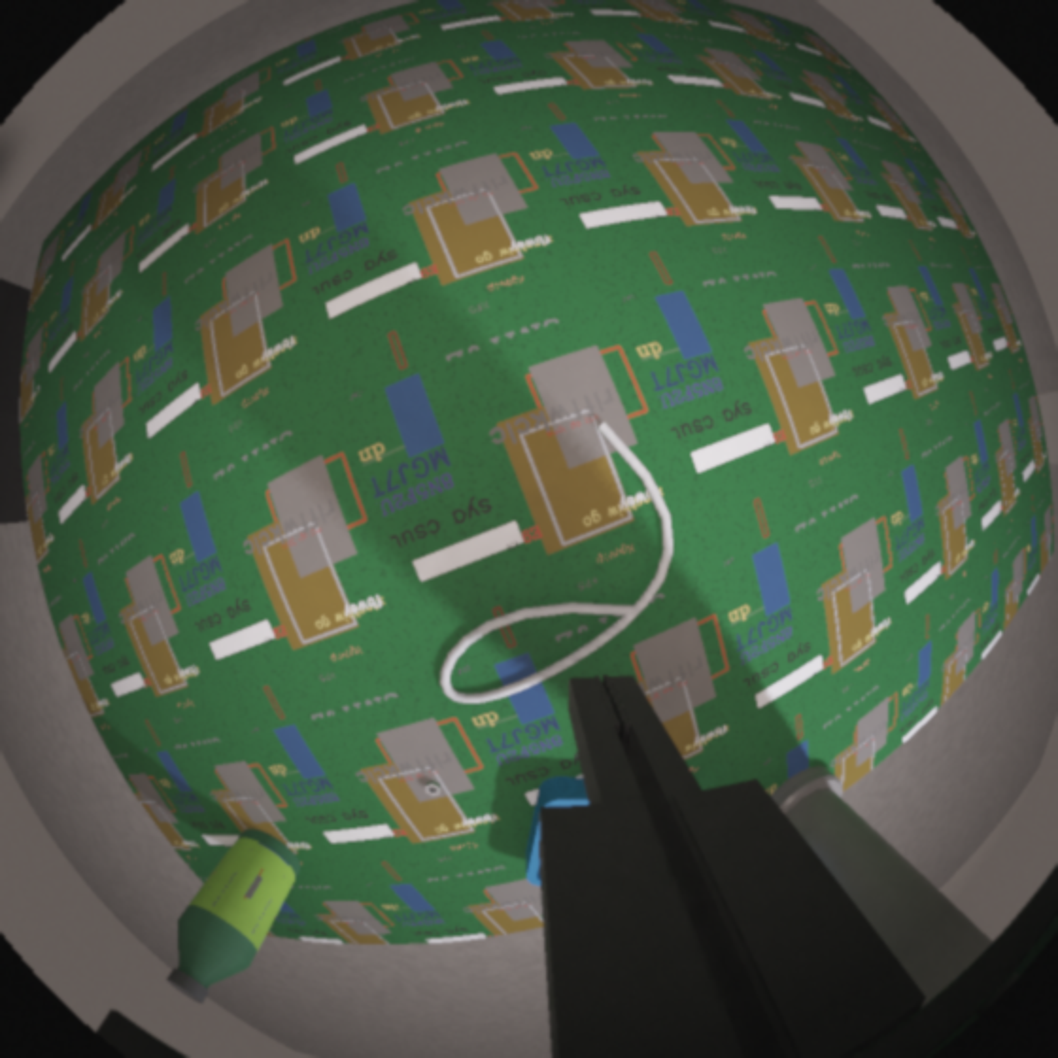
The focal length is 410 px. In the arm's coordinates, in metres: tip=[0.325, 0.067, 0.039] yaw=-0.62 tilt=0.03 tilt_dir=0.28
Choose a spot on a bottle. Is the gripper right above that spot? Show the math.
Bottle: pixel (255, 885)
Where the gripper would land: (556, 596)
Error right in the image: about -0.233 m
Error up in the image: about -0.243 m
Image right, in the arm's axes = (cos(yaw), sin(yaw)) = (cos(-0.62), sin(-0.62)) = (0.814, -0.581)
Image up, in the arm's axes = (-sin(yaw), cos(yaw)) = (0.581, 0.814)
Move = error right * image right + error up * image up = -0.233 * (0.814, -0.581) + (-0.243) * (0.581, 0.814) = (-0.331, -0.062) m
New position = tip + move = (0.325, 0.067) + (-0.331, -0.062) = (-0.006, 0.005) m
Length of the move = sqrt((-0.331)^2 + (-0.062)^2) = 0.337 m
Lined up (within 0.02 m)? 0.337 >= 0.02, so no
